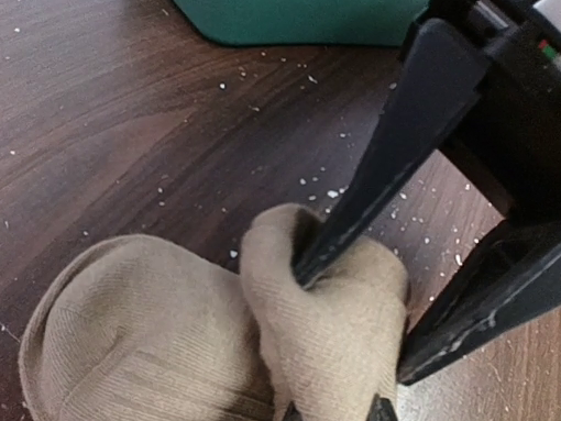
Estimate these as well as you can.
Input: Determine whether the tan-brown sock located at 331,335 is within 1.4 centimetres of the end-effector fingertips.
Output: No
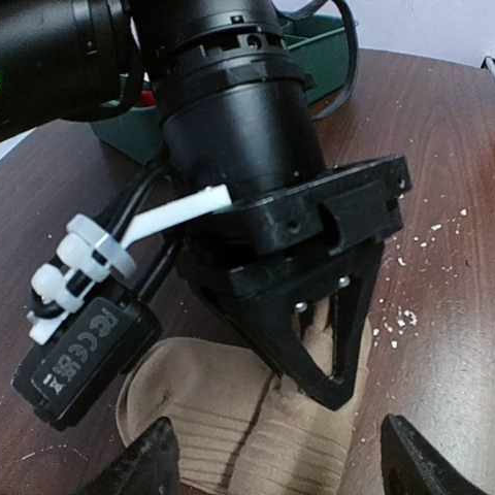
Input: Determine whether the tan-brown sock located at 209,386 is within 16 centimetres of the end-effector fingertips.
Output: Yes
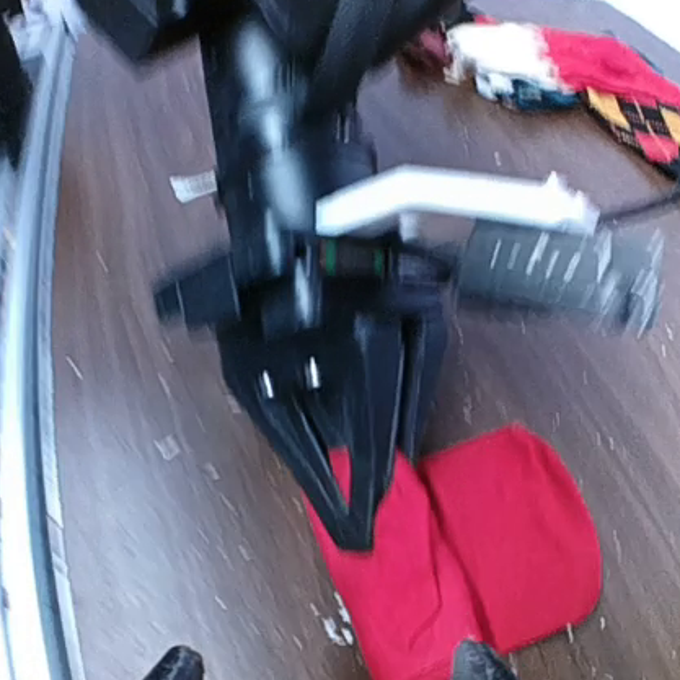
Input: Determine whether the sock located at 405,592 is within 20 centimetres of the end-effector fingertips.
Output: Yes
